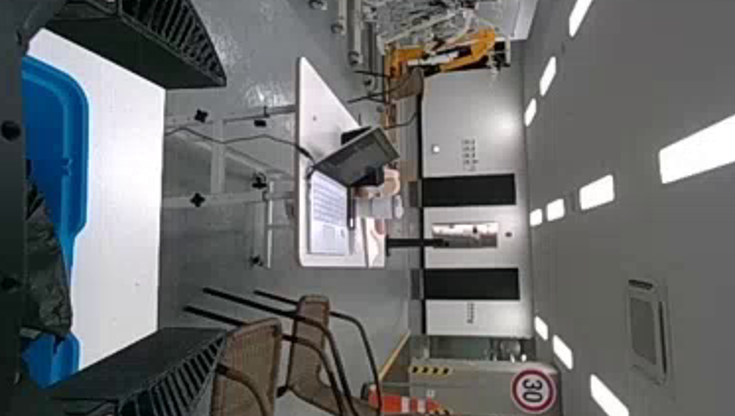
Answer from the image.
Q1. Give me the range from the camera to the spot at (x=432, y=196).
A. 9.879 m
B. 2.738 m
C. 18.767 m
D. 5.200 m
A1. A

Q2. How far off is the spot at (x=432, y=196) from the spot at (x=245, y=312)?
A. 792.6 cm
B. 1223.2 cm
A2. A

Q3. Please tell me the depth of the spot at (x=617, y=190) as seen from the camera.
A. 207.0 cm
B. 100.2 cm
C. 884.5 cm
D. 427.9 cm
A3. D

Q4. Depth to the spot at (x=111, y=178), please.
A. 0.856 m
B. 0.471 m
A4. B

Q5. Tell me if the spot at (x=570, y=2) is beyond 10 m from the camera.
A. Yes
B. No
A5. B

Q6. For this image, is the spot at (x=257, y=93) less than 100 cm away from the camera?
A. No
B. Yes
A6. A

